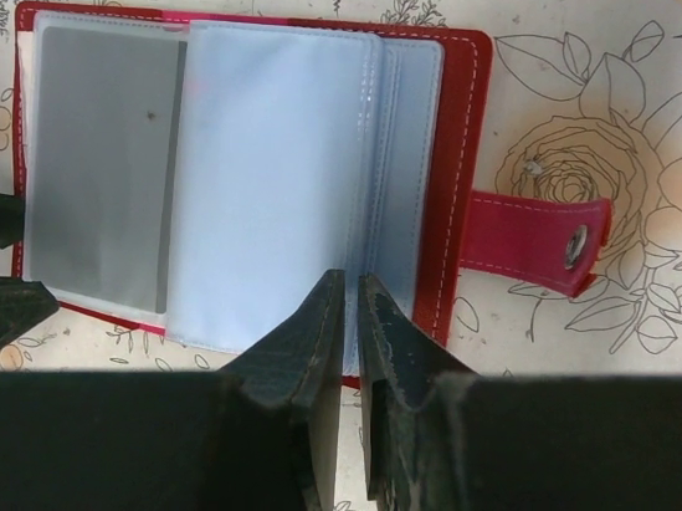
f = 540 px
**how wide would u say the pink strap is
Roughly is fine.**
0.02 m

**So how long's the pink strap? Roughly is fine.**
0.03 m

